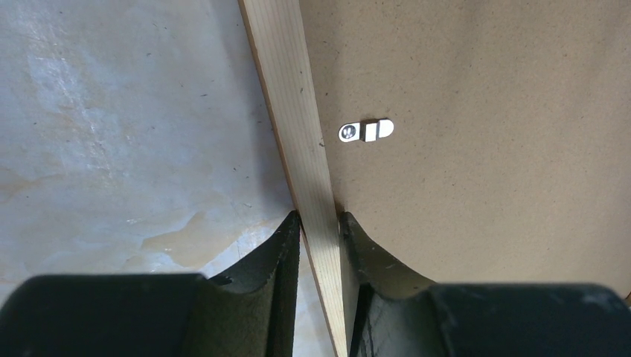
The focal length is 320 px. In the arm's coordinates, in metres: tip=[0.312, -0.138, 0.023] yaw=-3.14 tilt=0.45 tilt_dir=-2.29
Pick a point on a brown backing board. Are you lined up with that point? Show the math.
Brown backing board: pixel (487, 193)
Where the gripper would land: (319, 216)
Offset right in the image ≈ 0.104 m
Offset up in the image ≈ -0.009 m (as if seen from straight overhead; perspective puts the point's pixel above the landing spot)
Image right, in the arm's axes = (cos(yaw), sin(yaw)) = (cos(-3.14), sin(-3.14)) = (-1.000, -0.002)
Image up, in the arm's axes = (-sin(yaw), cos(yaw)) = (0.002, -1.000)
Move = offset right · image right + offset up · image up = 0.104 · (-1.000, -0.002) + (-0.009) · (0.002, -1.000) = (-0.104, 0.009) m
New position = tip + move = (0.312, -0.138) + (-0.104, 0.009) = (0.208, -0.129) m
Distance to move = √((-0.104)² + 0.009²) = 0.104 m
Lined up (within 0.02 m)? 0.104 ≥ 0.02, so no
